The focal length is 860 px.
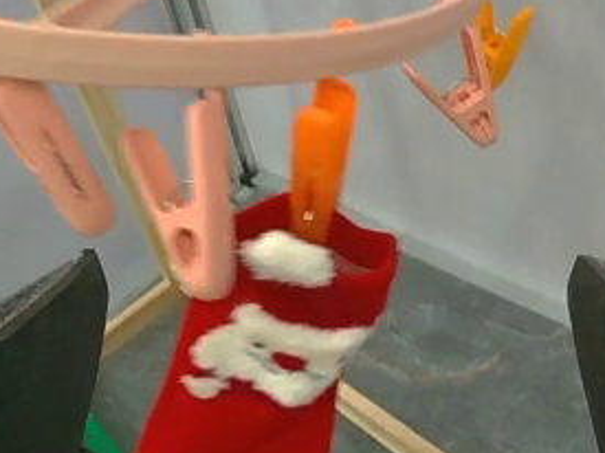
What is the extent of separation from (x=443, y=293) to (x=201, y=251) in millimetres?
547

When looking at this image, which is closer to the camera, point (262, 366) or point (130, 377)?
point (262, 366)

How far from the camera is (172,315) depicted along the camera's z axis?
0.84m

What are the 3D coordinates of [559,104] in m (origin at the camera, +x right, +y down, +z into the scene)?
(0.191, -0.091, 0.625)

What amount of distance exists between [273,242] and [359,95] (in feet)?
1.74

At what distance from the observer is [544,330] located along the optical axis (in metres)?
0.73

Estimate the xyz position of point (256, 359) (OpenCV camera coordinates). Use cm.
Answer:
(-1.5, 4.4, 29.4)

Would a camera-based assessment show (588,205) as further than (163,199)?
Yes

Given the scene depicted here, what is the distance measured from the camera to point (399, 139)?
2.585 ft

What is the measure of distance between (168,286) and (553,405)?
0.37 m

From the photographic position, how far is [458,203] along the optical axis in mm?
781

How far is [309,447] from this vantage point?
0.32 metres

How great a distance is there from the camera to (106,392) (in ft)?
2.59

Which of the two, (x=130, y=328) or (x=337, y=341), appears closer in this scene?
(x=337, y=341)

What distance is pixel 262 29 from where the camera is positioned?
0.83 meters

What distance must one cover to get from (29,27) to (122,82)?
2.8 centimetres

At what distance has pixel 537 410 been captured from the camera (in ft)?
2.23

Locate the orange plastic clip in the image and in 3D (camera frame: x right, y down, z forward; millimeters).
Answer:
(322,155), at (7, -23, 275)
